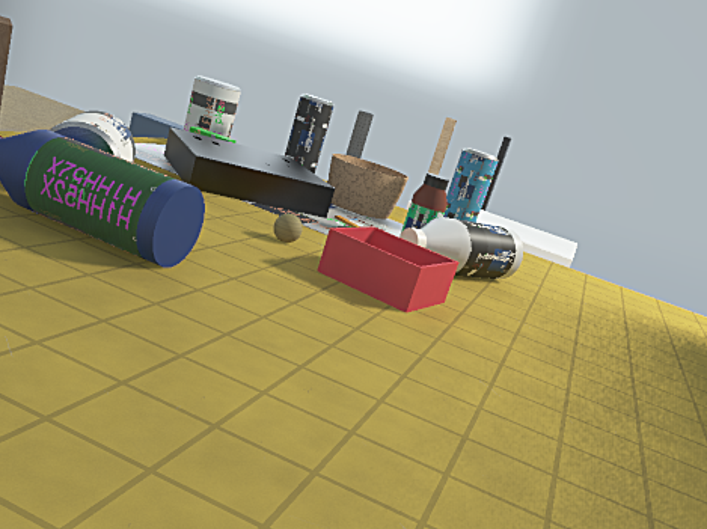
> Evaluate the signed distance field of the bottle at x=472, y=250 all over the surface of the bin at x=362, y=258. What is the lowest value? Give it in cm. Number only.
4.8
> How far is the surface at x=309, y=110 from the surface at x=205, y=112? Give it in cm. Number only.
16.9
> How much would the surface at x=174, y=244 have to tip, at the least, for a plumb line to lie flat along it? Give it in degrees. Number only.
0
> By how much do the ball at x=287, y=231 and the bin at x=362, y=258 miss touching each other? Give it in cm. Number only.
5.9
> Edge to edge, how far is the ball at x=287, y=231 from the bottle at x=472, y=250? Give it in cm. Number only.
11.3
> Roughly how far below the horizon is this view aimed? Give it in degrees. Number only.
13
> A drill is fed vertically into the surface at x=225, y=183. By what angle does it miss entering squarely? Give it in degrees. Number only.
90
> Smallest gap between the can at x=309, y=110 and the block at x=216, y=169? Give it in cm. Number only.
1.5
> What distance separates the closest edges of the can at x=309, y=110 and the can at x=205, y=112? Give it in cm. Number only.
10.4
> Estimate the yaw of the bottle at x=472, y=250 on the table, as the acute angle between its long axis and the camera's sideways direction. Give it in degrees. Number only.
39
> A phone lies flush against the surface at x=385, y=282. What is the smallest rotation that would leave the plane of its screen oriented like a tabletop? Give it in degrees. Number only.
90
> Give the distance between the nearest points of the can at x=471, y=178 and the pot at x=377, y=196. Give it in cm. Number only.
6.3
